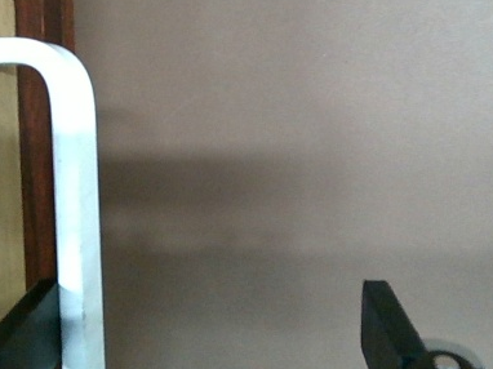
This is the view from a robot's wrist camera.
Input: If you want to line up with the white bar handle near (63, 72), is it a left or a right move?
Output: left
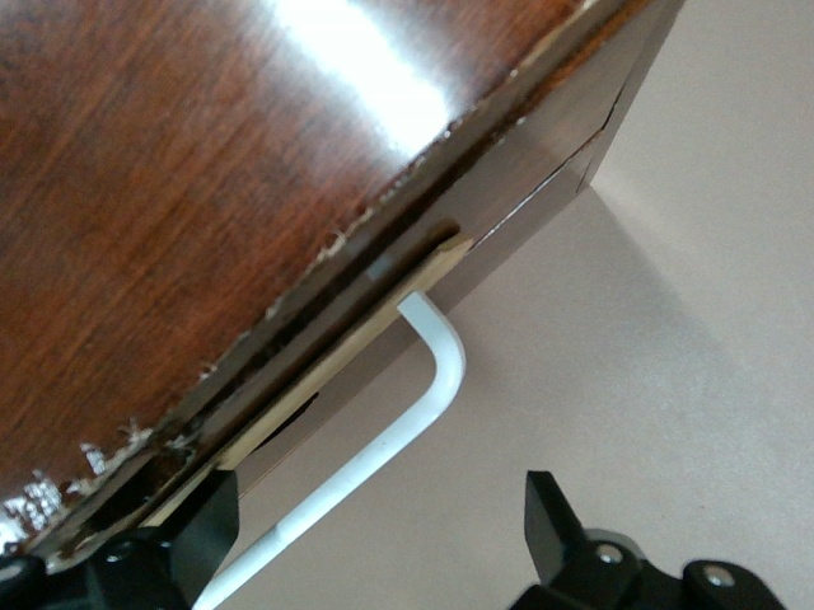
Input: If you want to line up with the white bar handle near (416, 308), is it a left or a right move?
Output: right
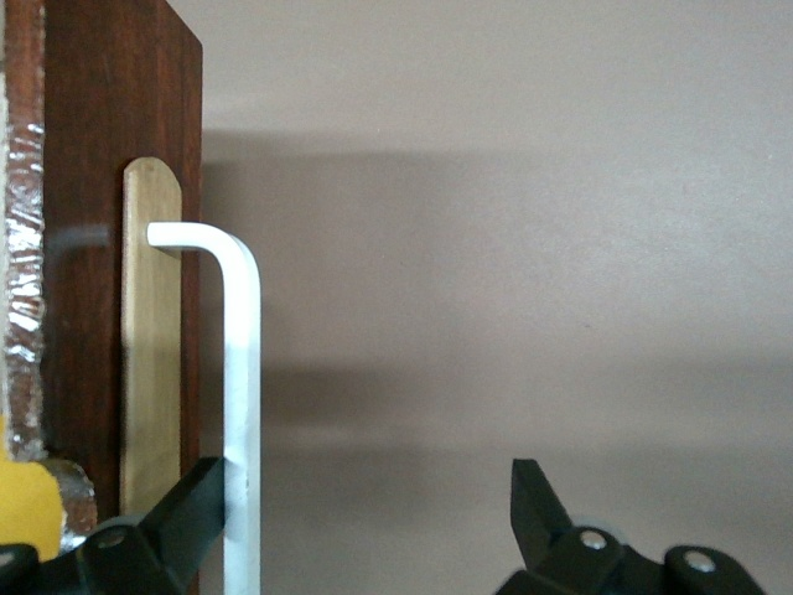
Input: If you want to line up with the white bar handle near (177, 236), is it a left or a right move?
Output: left
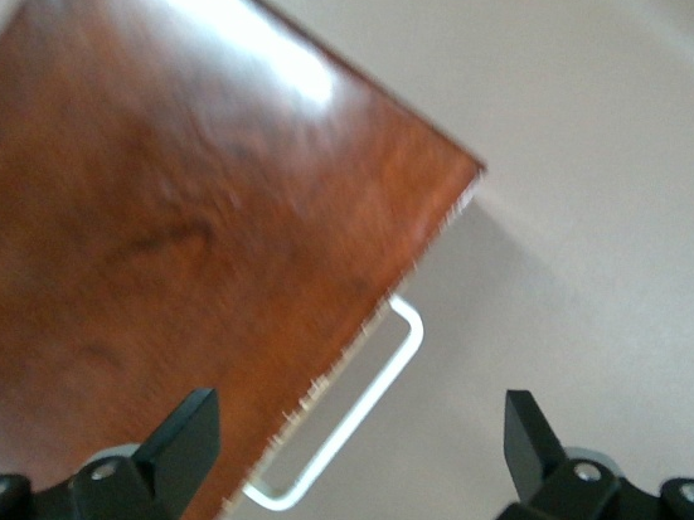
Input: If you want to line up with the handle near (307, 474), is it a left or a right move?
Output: left
